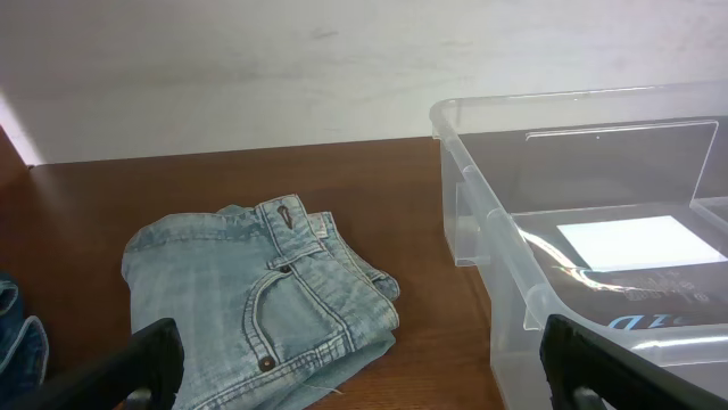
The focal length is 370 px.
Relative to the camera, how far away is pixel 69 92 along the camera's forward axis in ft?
1.856

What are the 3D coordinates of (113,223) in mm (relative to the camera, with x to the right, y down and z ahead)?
(-316, 22, 459)

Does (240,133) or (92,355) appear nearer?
(92,355)

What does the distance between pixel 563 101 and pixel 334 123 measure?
354 mm

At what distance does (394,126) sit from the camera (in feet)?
2.007

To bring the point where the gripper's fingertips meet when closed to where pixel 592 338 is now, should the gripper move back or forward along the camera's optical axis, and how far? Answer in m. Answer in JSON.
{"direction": "back", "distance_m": 0.018}

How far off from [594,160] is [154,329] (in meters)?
0.410

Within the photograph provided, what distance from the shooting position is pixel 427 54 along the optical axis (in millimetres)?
553

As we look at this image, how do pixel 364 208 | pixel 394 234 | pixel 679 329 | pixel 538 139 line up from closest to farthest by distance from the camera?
1. pixel 679 329
2. pixel 538 139
3. pixel 394 234
4. pixel 364 208

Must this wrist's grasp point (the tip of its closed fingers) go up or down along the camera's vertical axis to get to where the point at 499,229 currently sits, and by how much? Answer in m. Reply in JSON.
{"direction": "up", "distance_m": 0.022}

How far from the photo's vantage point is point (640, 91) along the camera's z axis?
1.122ft

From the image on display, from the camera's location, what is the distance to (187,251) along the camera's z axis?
32.5 centimetres

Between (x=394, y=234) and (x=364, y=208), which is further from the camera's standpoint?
(x=364, y=208)

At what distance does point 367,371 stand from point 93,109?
59.8 centimetres

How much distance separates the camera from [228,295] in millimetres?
295

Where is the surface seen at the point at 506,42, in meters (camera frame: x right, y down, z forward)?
(0.212, -0.244, 0.547)

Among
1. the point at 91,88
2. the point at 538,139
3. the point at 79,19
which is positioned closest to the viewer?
the point at 538,139

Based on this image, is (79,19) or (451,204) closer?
(451,204)

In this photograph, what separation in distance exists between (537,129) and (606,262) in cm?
13.9

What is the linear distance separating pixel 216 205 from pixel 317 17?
0.299m

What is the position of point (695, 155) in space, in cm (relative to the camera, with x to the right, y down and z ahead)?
(33.7, -5.2, 37.2)

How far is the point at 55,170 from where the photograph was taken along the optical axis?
0.603 metres

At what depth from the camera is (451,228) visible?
0.356m

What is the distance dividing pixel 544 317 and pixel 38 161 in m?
0.798

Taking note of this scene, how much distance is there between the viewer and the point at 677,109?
35.1 cm

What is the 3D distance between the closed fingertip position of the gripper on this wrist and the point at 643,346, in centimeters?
10.0

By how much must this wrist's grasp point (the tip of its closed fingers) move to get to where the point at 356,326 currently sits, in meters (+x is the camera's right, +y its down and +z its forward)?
(-0.004, 0.046, 0.149)
